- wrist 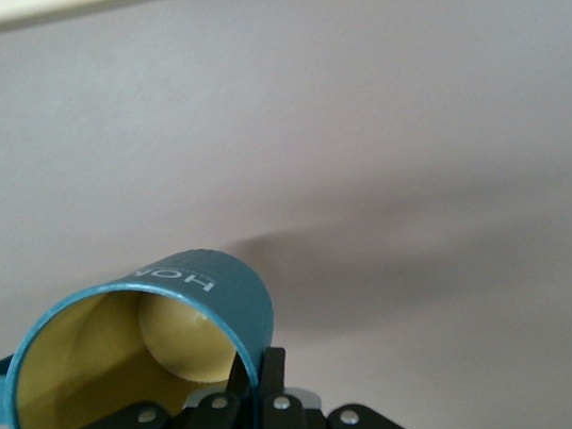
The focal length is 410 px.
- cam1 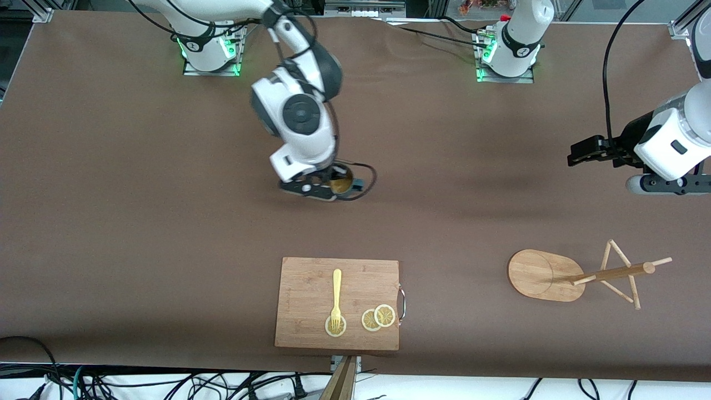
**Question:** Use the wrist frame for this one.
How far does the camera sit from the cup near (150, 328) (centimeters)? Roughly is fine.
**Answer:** 22

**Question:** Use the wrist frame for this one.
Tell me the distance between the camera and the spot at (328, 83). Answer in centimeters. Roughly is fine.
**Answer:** 29

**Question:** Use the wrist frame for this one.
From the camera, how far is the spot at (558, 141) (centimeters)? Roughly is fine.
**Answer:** 29

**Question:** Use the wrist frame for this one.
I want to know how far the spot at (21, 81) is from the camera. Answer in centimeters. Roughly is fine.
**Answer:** 29

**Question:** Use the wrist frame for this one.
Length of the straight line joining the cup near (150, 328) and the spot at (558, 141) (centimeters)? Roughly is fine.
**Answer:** 30

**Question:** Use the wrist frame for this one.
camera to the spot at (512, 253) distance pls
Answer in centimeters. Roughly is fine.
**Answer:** 31

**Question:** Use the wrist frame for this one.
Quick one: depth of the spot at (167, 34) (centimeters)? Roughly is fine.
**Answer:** 28

